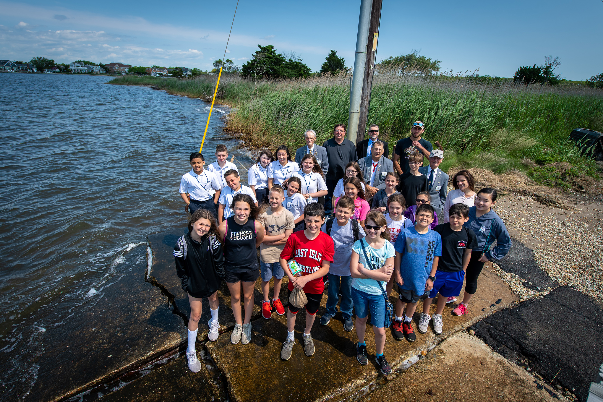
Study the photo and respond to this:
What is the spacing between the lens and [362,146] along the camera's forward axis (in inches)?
210

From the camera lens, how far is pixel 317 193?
417 cm

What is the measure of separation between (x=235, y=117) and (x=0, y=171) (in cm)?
924

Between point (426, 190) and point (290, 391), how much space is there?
302 centimetres

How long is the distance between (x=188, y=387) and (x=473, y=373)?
275 centimetres

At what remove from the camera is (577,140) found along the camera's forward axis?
972cm

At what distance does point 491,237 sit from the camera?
3205 millimetres

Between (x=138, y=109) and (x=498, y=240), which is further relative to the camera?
(x=138, y=109)

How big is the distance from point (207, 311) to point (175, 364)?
736 mm

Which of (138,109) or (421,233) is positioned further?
(138,109)

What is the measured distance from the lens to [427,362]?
2779 mm

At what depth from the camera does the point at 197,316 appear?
9.14 feet

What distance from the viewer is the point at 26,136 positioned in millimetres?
12930

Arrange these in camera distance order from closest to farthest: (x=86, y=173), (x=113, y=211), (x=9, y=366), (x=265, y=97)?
(x=9, y=366), (x=113, y=211), (x=86, y=173), (x=265, y=97)

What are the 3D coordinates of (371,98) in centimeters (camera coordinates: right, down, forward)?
(240, -351, 930)

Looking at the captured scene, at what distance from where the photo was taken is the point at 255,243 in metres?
2.98

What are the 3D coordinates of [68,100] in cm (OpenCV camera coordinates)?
(-2295, -991, 2662)

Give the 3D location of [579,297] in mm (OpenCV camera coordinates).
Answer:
(3815, 1322, 3719)

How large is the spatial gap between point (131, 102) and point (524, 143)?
112 feet

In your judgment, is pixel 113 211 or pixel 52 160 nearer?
pixel 113 211

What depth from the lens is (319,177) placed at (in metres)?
4.18

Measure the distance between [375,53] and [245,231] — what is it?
449cm

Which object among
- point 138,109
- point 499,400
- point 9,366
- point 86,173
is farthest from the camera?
point 138,109
